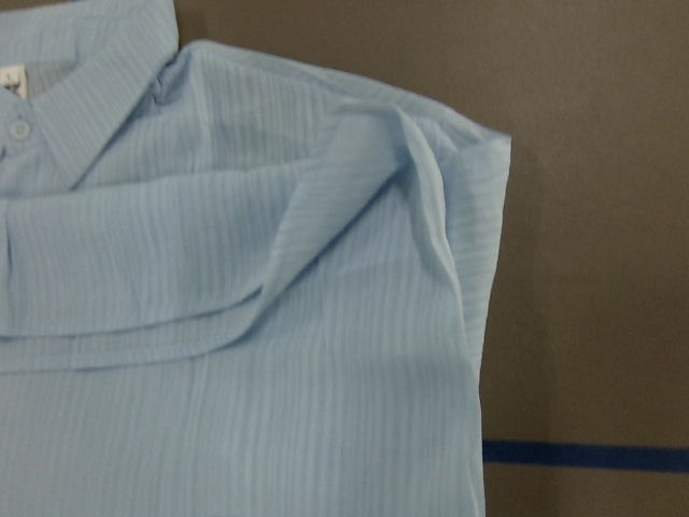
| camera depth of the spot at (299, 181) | 10.0 in |
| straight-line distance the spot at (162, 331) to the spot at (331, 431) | 4.0 in |
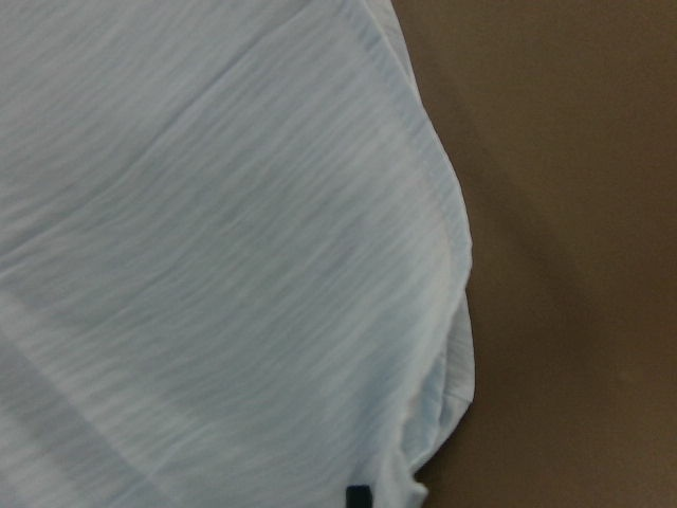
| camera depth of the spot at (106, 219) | 6.1 in |
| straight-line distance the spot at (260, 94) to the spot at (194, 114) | 0.9 in |
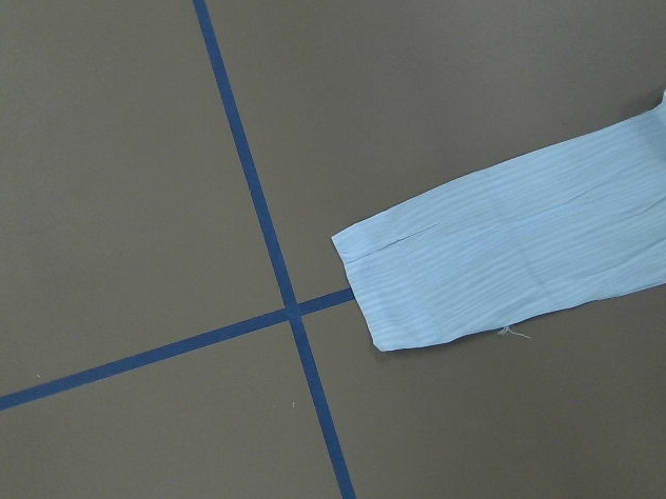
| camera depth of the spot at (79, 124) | 15.7 in |
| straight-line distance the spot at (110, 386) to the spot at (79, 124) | 8.3 in |
